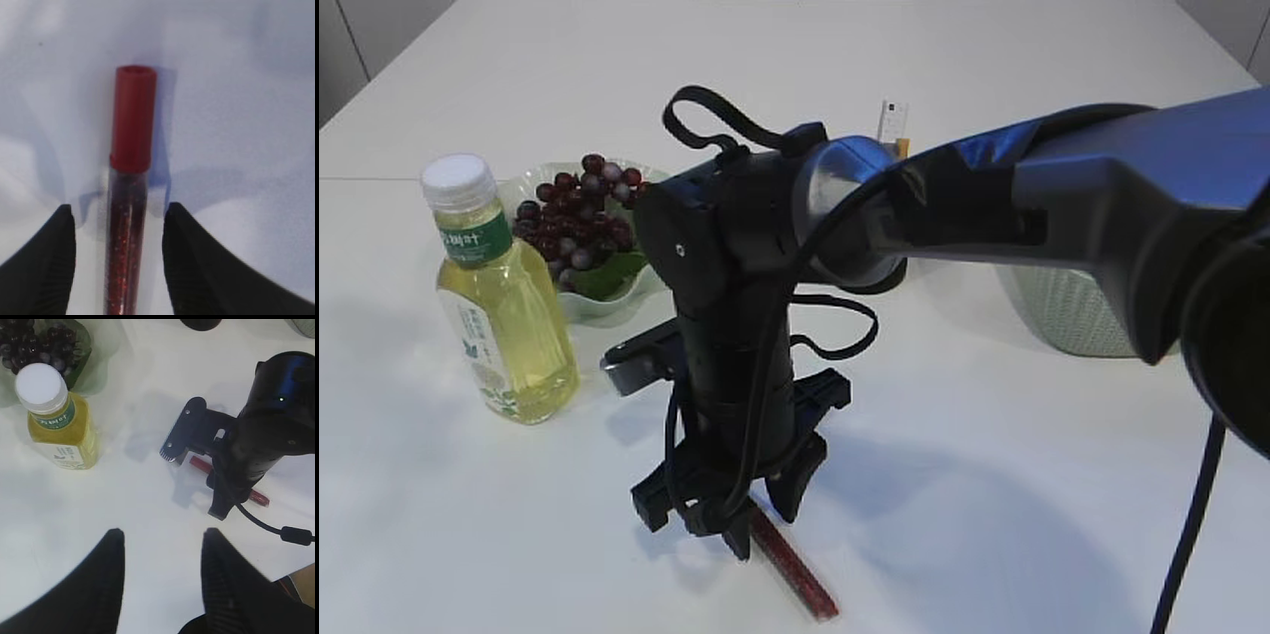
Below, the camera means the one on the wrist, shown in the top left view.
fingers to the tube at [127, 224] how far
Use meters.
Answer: It measures 0.007 m.
